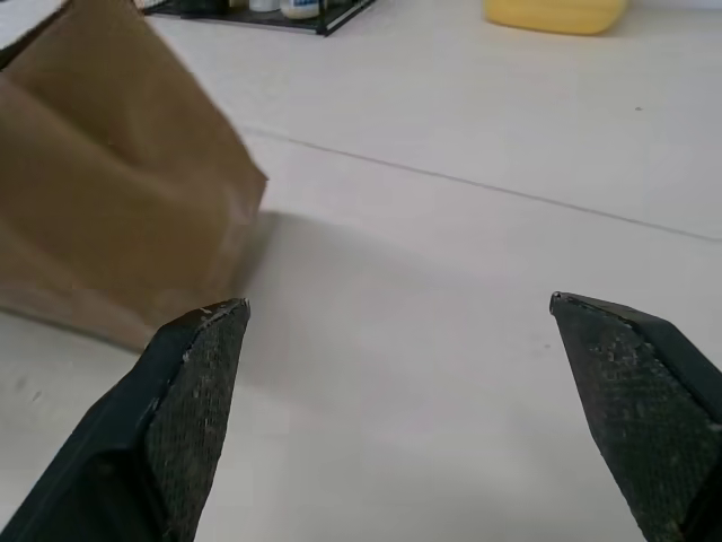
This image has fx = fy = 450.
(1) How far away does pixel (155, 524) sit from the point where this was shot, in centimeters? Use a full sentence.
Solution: From the viewpoint of this photo, pixel (155, 524) is 6.1 centimeters away.
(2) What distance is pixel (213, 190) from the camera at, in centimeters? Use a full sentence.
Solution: Pixel (213, 190) lies at roughly 20.3 centimeters from the camera.
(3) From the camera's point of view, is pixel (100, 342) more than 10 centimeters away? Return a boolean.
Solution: True
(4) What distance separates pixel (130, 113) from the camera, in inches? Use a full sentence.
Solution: From where the picture was taken, pixel (130, 113) is about 6.4 inches away.
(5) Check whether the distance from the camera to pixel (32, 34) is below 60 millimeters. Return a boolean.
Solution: False
